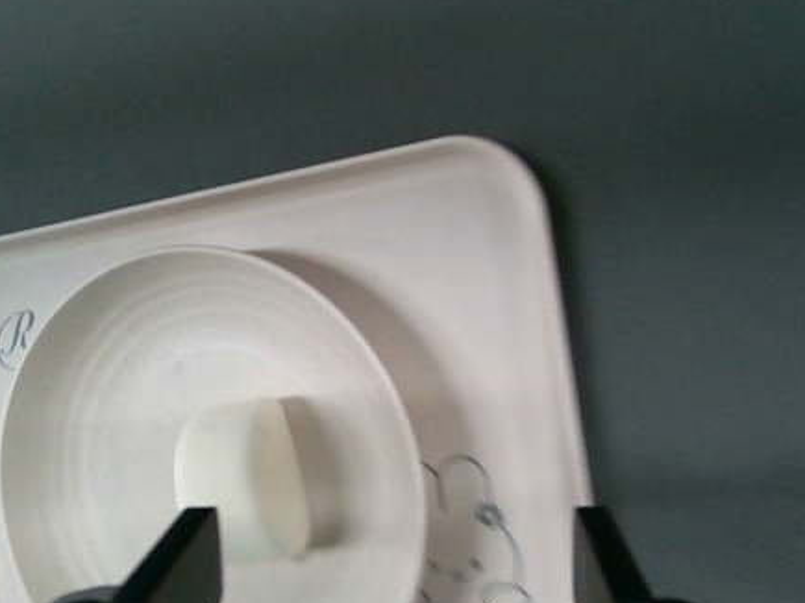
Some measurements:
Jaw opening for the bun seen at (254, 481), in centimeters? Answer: 5.0 cm
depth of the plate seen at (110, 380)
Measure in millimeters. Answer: 323 mm
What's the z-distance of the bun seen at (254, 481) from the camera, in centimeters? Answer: 26.5 cm
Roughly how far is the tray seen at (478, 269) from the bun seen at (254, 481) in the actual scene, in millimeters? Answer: 116 mm
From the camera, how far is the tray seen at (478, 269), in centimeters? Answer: 28.0 cm
